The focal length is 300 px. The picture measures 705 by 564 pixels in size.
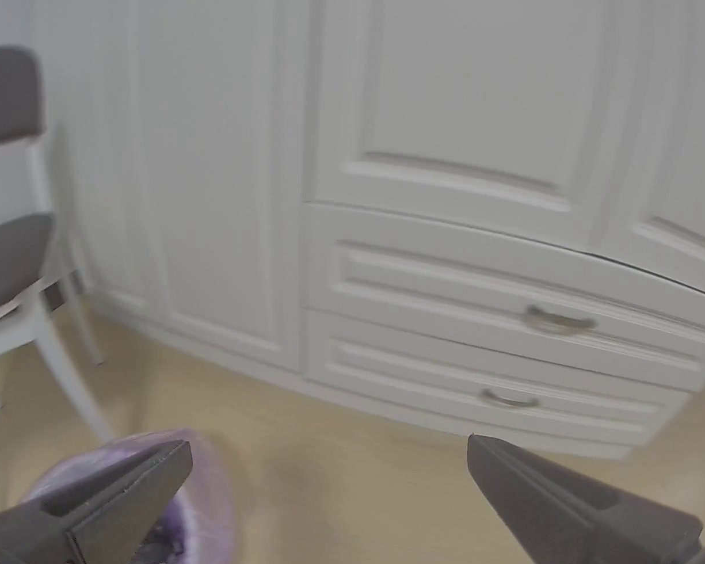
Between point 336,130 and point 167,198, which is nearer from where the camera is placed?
point 336,130

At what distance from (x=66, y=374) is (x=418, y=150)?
0.552 meters

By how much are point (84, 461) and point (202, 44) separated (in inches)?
22.95

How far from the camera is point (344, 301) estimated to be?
48.5 cm

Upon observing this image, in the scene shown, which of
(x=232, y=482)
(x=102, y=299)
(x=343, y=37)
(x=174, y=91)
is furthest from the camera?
(x=102, y=299)

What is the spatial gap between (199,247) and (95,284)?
1.655 feet

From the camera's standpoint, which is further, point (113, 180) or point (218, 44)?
point (113, 180)

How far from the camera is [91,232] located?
59.7cm

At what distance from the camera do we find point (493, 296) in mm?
406

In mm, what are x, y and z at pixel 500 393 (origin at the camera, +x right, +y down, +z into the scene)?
(270, 197, 491)

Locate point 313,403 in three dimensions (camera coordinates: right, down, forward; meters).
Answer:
(-0.085, 0.274, 0.639)

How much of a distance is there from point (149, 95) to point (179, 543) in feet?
2.132

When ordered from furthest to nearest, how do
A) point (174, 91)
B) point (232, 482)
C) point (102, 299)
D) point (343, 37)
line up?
1. point (102, 299)
2. point (232, 482)
3. point (174, 91)
4. point (343, 37)

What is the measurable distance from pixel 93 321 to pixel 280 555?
2.934ft

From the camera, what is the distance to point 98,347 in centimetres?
66.6

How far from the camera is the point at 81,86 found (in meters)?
0.402

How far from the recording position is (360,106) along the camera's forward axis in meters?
0.341

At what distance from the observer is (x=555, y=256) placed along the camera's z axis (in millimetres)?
354

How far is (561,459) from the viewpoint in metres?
0.532

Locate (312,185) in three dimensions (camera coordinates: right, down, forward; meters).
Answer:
(-0.054, -0.136, 0.406)

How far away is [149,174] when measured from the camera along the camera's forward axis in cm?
46.8

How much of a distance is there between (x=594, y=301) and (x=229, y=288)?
2.010ft

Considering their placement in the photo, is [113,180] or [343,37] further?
[113,180]
